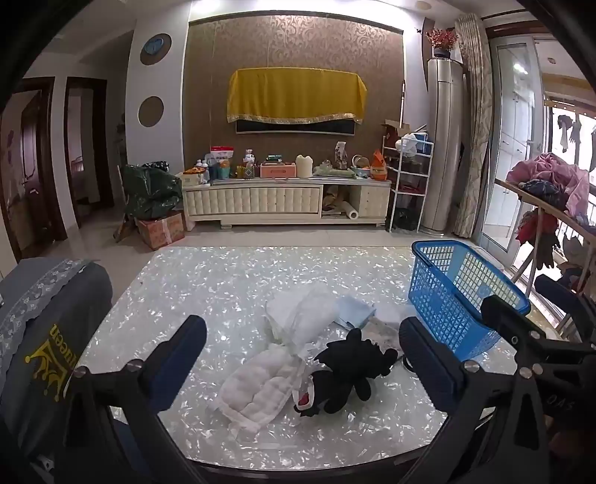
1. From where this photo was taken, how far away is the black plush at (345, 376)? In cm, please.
26.3
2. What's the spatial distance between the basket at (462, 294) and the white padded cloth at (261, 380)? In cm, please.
32.3
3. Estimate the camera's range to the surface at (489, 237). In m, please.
1.588
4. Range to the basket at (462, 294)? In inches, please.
11.0
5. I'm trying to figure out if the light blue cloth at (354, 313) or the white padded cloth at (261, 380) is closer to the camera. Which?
white padded cloth
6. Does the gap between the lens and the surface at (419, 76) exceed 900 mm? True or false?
True
